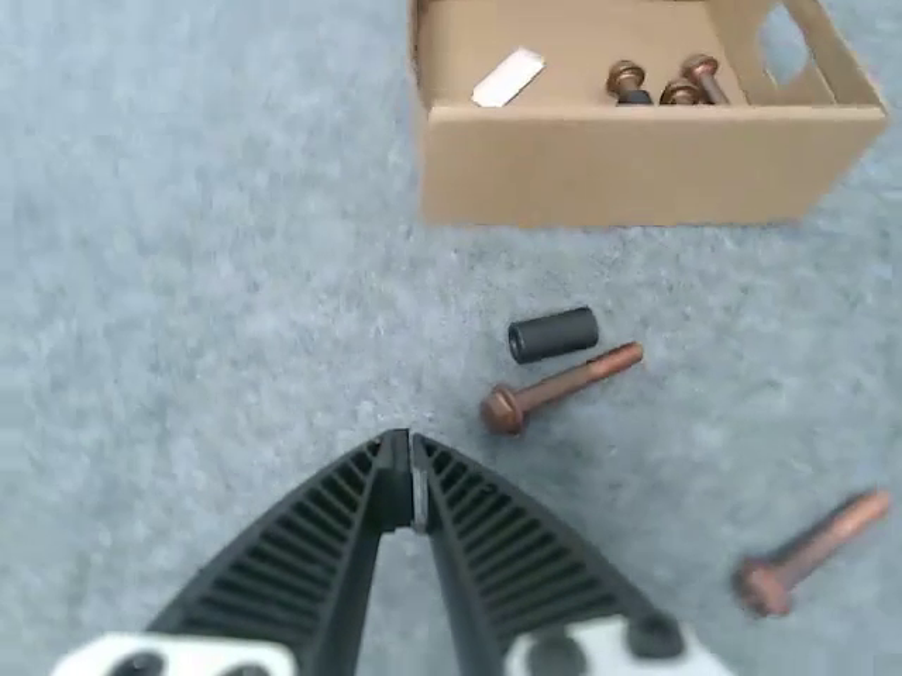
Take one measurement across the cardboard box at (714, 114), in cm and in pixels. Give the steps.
Real span ≈ 18.7 cm
Edge pixels: (420, 114), (885, 114)
Apparent span = 885 - 420 = 465 px
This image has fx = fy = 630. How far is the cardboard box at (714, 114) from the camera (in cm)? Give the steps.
Distance from the camera = focal length · real span / apparent span = 630 · 18.7 / 465 = 25.3 cm
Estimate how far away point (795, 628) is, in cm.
22.6
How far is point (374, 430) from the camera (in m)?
0.249
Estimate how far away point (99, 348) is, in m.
0.258
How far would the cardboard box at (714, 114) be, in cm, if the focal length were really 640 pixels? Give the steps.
Distance from the camera = focal length · real span / apparent span = 640 · 18.7 / 465 = 25.7 cm
